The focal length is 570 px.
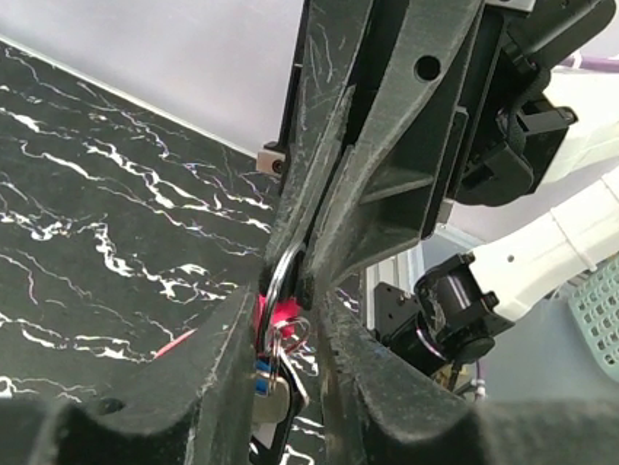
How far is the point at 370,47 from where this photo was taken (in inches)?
7.47

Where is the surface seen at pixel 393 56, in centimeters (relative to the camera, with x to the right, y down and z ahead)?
(2.6, -5.4, 17.5)

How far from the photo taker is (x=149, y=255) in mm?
551

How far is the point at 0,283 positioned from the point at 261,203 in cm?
31.2

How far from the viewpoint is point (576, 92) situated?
0.342m

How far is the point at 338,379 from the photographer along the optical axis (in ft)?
0.298

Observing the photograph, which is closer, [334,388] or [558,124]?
[334,388]

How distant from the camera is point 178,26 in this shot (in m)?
0.675

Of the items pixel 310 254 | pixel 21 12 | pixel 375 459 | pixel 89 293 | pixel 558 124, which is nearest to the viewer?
pixel 375 459

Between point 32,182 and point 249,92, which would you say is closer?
point 32,182

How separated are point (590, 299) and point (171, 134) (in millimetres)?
637

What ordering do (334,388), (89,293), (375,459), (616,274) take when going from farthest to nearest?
(616,274)
(89,293)
(334,388)
(375,459)

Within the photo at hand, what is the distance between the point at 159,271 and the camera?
1.789ft

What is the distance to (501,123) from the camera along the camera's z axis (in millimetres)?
308

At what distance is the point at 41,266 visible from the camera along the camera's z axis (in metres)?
0.485

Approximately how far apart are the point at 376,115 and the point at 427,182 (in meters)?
0.042

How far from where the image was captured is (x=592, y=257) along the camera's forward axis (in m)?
0.498

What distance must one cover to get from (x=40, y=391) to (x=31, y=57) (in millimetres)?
414

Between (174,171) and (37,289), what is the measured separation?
0.734 ft

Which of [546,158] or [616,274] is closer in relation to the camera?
[546,158]

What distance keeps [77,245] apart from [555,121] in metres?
0.407

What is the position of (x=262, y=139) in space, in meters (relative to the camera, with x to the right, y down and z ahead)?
(-0.063, -0.125, 0.769)

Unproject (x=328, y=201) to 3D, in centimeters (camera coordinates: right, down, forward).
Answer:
(0.5, -0.8, 15.7)
